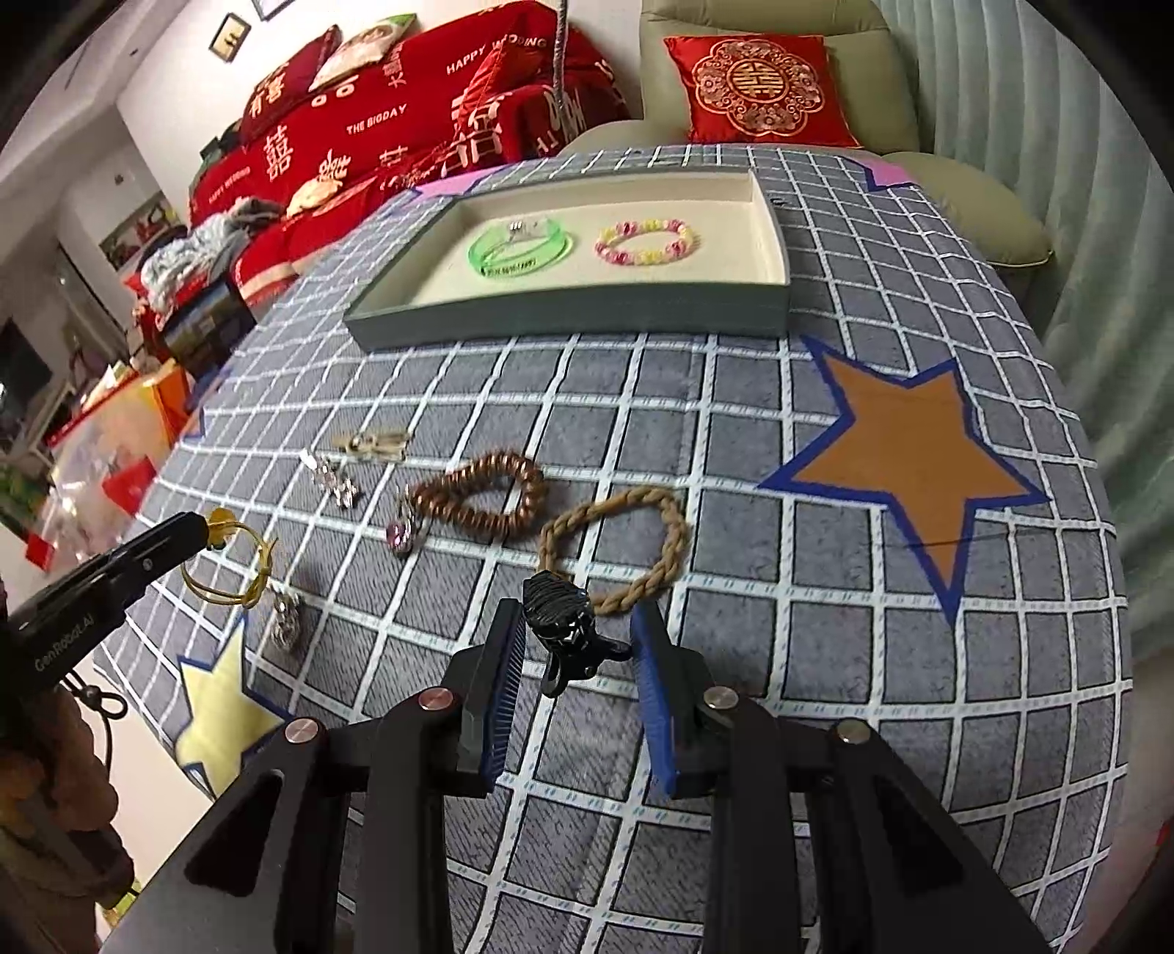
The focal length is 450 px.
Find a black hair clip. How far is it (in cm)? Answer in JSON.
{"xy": [562, 624], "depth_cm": 10.3}
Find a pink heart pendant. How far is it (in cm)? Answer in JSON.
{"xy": [402, 533], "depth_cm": 19.6}
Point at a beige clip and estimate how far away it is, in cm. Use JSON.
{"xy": [371, 442], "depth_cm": 24.4}
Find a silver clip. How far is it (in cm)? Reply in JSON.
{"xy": [334, 478], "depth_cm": 23.6}
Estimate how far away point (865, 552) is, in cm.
15.1
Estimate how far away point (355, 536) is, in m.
0.212
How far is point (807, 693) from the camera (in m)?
0.131
